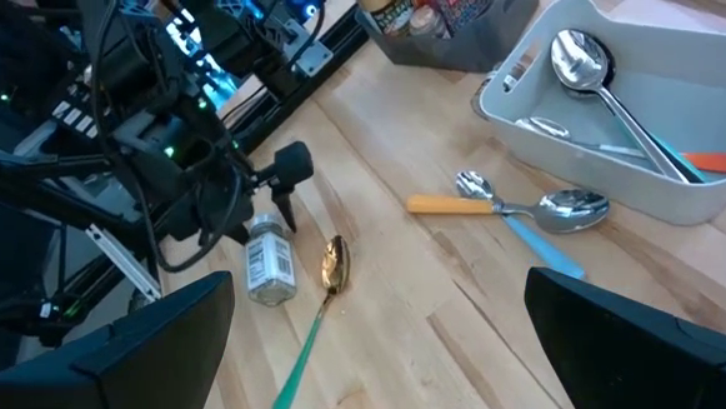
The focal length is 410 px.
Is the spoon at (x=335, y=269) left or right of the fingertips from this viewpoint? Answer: left
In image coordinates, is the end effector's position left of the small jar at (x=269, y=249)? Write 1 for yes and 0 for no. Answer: 0
